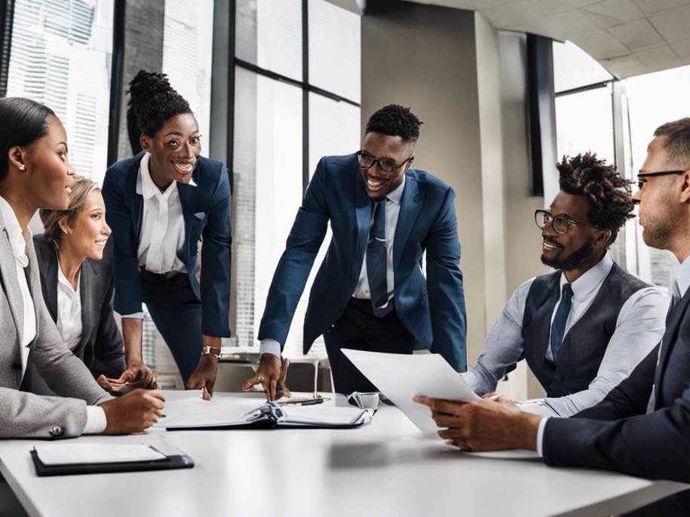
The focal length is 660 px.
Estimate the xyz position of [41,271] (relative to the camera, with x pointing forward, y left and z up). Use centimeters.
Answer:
(246, 117, -5)

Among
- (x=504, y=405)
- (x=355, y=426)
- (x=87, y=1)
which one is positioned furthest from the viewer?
(x=87, y=1)

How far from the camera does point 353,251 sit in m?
2.56

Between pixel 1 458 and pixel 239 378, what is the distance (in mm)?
2648

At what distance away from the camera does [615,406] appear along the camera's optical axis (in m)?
1.36

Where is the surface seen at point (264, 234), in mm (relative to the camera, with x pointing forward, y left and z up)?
(5820, 722, 212)

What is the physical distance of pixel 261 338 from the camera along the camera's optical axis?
2.29 m

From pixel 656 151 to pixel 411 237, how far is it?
129 centimetres

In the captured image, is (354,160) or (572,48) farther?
(572,48)

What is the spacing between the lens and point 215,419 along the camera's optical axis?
1497 mm

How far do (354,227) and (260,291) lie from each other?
3.32 meters

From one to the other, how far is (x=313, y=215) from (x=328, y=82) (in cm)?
426

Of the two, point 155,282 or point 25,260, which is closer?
point 25,260

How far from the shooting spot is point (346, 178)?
2.63 metres

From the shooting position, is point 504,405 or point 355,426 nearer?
point 504,405

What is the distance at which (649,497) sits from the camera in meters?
0.92

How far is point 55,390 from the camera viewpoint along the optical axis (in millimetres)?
1616

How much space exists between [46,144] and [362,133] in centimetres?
552

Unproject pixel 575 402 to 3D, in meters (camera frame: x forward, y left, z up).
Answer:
(1.76, -0.61, -0.38)

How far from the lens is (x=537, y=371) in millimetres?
2356

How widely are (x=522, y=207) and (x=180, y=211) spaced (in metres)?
4.61

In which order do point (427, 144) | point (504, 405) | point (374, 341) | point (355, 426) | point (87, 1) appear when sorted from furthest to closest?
point (427, 144), point (87, 1), point (374, 341), point (355, 426), point (504, 405)

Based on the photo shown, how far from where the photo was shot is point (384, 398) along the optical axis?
198cm
